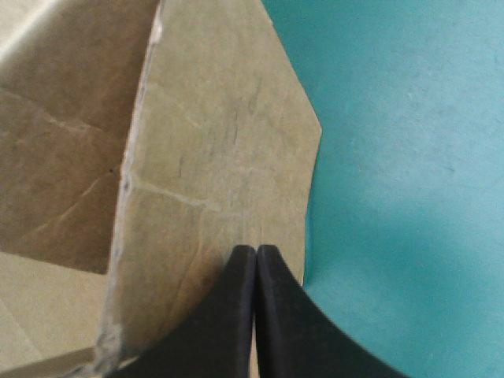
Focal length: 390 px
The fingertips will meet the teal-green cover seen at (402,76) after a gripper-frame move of 9 cm to the right, 4 cm up and 14 cm forward.
